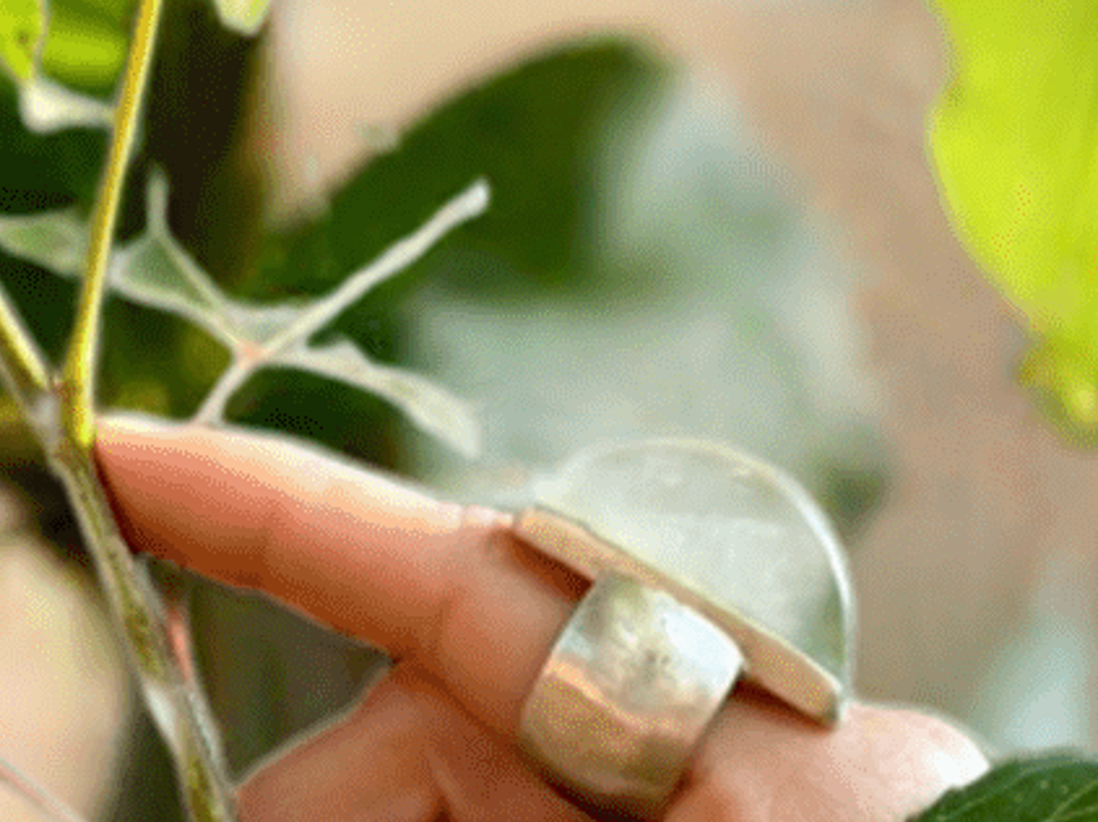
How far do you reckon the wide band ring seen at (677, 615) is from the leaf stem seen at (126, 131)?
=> 0.069 m
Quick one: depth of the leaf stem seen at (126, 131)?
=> 0.292 m
